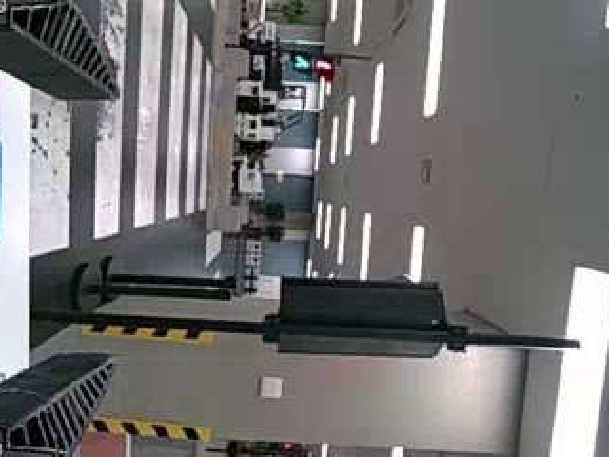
### I'd like to know which is nearer the camera: the point at (259, 425) or the point at (465, 141). Use a full sentence.
In this photo, of the point at (259, 425) and the point at (465, 141), the one closer to the camera is the point at (259, 425).

### depth from camera for the point at (82, 286)
Give it in centimeters. Use a full sentence.
The estimated depth of the point at (82, 286) from the camera is 213 centimeters.

### how far between the point at (259, 425) and the point at (82, 286)
Give it in centimeters. Use a full sentence.
The segment joining the point at (259, 425) and the point at (82, 286) has a length of 127 centimeters.

### I need to know which is nearer the camera, the point at (12, 326) or the point at (238, 170). Use a full sentence.
When the point at (12, 326) and the point at (238, 170) are compared by distance to the camera, the closer is the point at (12, 326).

### In this picture, how far from the camera is the point at (216, 27) (centimeters)? Use a full sentence.
The point at (216, 27) appears at a camera distance of 564 centimeters.

### Between the point at (216, 27) and the point at (484, 427), what's the distance (centimeters)? Use a full sentence.
From the point at (216, 27) to the point at (484, 427) it is 557 centimeters.

### What distance separates the point at (484, 427) from the camera (centimeters)? Use a full sentence.
The point at (484, 427) is at a depth of 242 centimeters.

